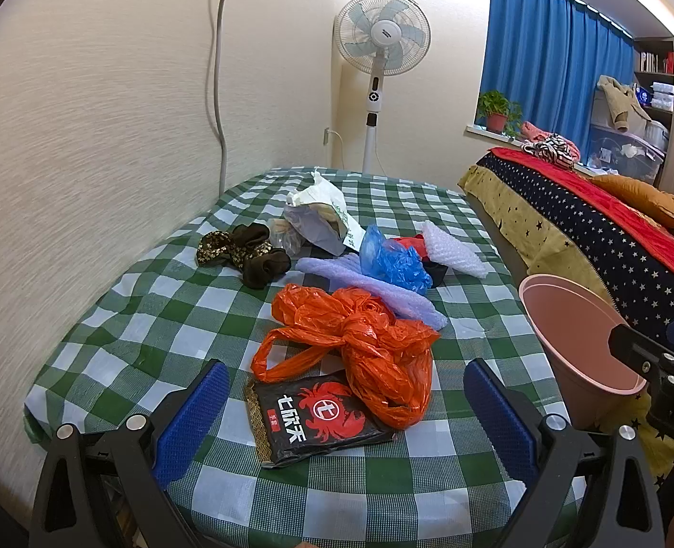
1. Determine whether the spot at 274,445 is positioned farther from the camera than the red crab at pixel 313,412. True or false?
False
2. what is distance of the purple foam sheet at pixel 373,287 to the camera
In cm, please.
Close to 23.7 cm.
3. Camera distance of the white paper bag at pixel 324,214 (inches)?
Depth: 12.7 in.
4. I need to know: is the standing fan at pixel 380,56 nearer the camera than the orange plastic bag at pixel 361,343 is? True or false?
False
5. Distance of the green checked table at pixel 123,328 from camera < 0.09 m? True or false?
False
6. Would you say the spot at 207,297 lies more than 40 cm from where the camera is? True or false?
False
